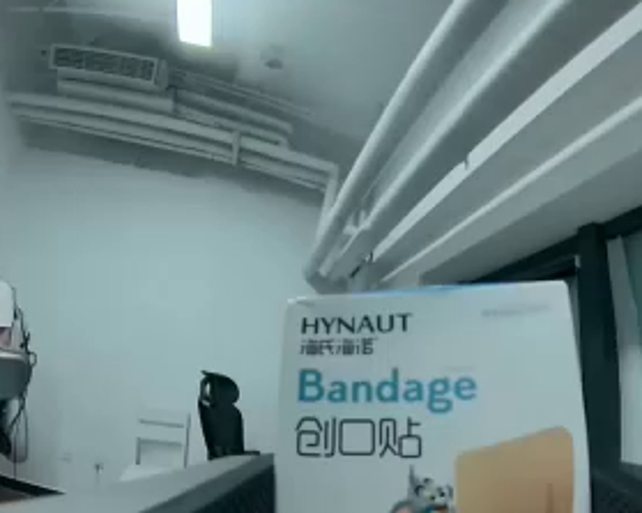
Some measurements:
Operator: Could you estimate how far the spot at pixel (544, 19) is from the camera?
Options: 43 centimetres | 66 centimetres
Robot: 66 centimetres
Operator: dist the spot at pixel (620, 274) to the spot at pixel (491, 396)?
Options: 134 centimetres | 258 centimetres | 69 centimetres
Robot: 134 centimetres
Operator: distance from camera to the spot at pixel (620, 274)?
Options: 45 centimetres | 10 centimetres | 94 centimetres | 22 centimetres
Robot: 94 centimetres
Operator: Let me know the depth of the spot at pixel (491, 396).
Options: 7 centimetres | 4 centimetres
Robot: 7 centimetres
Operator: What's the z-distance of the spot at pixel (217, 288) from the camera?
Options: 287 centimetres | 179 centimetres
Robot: 287 centimetres
